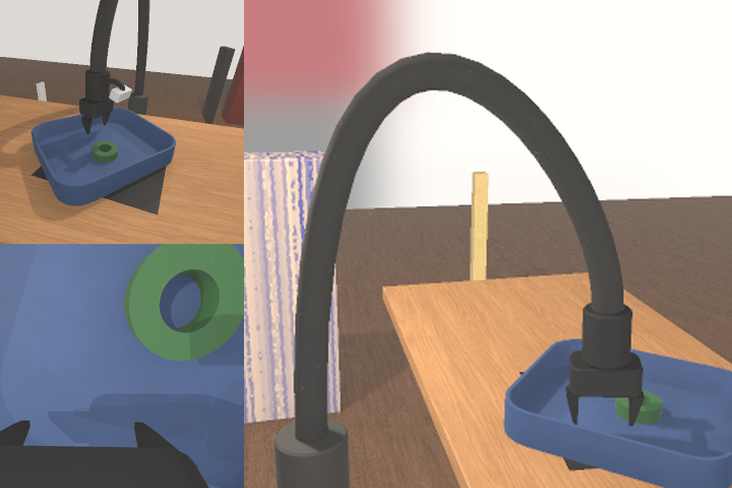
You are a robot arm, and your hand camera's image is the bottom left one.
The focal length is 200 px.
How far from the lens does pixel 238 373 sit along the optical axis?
15.2cm

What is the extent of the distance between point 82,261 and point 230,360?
4.58 inches

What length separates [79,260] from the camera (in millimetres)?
115

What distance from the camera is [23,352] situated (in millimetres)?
125

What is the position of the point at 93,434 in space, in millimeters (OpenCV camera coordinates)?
(-22, 52, 151)

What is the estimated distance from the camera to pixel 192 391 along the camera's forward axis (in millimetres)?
151

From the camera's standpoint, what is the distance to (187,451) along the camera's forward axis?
16.8 centimetres

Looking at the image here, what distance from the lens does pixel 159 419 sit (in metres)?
0.155

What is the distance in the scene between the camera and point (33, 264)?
0.365 feet

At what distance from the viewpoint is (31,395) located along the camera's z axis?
0.441 feet

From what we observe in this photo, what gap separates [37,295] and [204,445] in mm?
164

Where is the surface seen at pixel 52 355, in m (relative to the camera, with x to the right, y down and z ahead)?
(-0.046, -0.007, 0.128)

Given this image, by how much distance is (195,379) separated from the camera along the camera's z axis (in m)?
0.149

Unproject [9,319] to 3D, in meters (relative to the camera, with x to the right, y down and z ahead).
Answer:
(-0.070, -0.029, 0.118)
